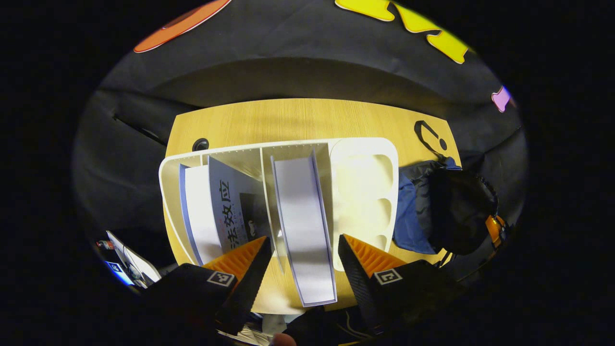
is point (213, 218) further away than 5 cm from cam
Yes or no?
yes
